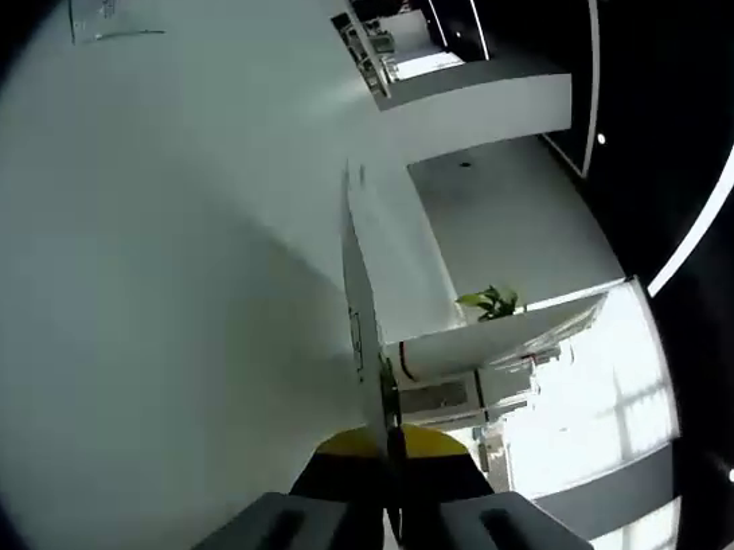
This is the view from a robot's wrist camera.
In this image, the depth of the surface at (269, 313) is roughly 0.129 meters.
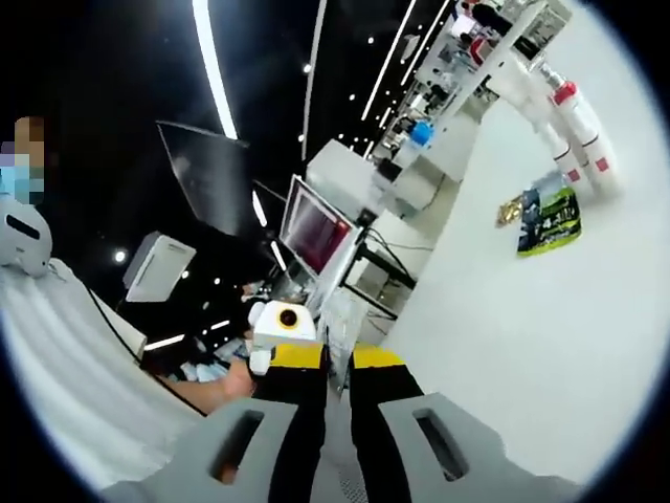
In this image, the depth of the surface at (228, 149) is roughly 0.452 meters.
